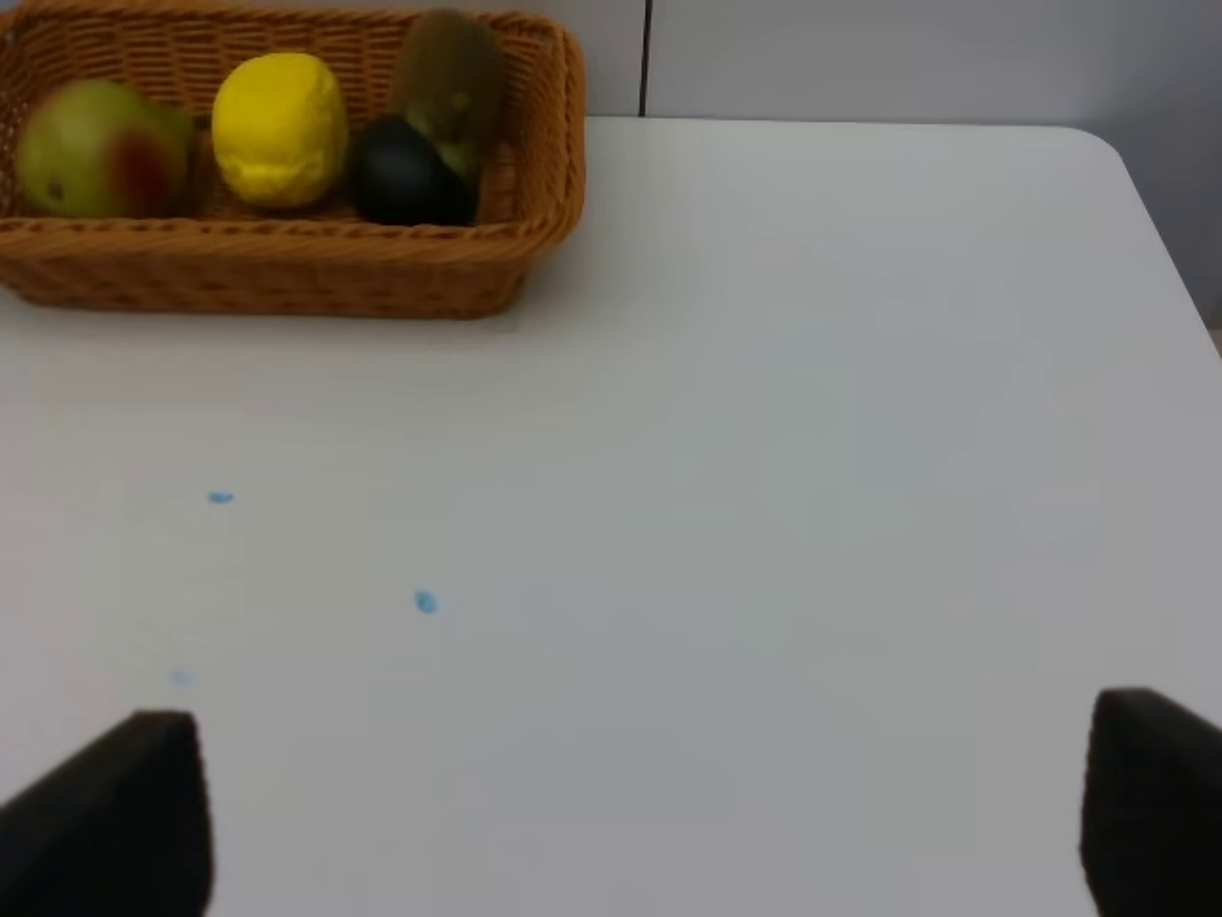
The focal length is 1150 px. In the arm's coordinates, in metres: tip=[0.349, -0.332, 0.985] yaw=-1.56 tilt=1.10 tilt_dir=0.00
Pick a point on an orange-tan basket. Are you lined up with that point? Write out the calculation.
Orange-tan basket: pixel (226, 256)
Spot straight below the gripper: below the image
Gap right in the image ≈ -0.158 m
Gap up in the image ≈ 0.328 m
Image right, in the arm's axes = (cos(yaw), sin(yaw)) = (cos(-1.56), sin(-1.56)) = (0.011, -1.000)
Image up, in the arm's axes = (-sin(yaw), cos(yaw)) = (1.000, 0.011)
Move = gap right × image right + gap up × image up = -0.158 × (0.011, -1.000) + 0.328 × (1.000, 0.011) = (0.326, 0.162) m
Target = tip + move = (0.349, -0.332) + (0.326, 0.162) = (0.675, -0.170) m
Distance to move = √(0.326² + 0.162²) = 0.364 m
Lined up (within 0.02 m)? 0.364 ≥ 0.02, so no
